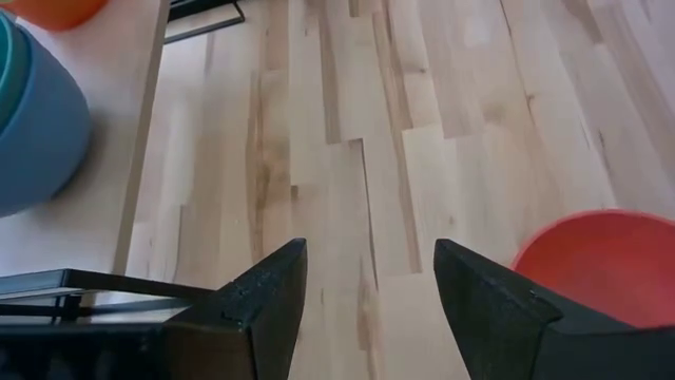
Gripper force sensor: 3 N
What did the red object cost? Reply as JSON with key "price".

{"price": "can't tell from the photo"}

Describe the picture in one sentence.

Two black gripper fingers point over a light wooden surface, with a red round object on the right, and blue, teal and orange rounded objects on a raised pale surface at the left.

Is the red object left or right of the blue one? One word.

Right

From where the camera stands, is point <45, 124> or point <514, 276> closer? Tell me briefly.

Point <514, 276> is closest.

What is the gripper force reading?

It reads 3 N.

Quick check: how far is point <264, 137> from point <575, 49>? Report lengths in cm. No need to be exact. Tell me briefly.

I'd say 36 cm.

